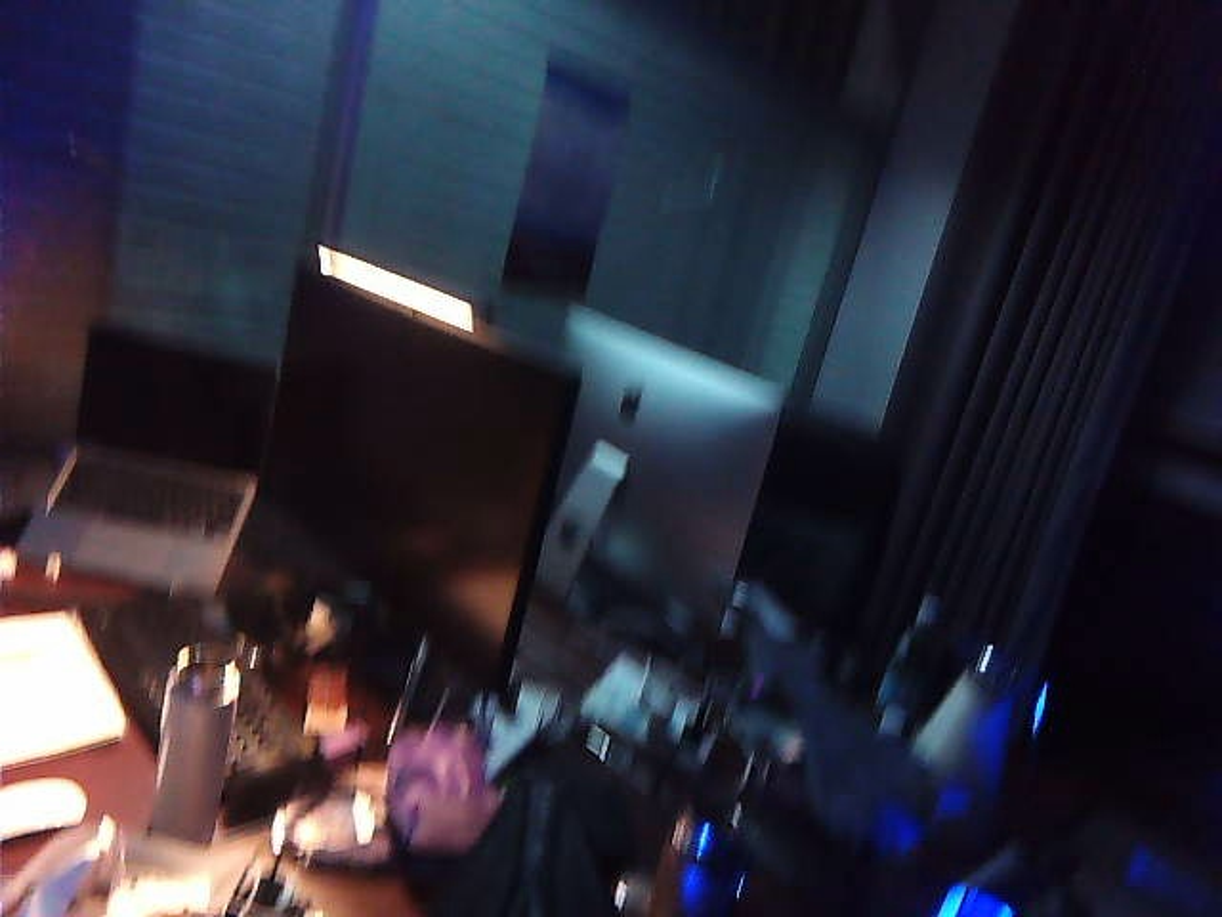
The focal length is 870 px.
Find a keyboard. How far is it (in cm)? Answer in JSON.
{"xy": [107, 488], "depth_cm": 143.9}
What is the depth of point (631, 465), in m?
1.699
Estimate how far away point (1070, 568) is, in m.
2.838
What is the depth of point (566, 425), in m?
0.992
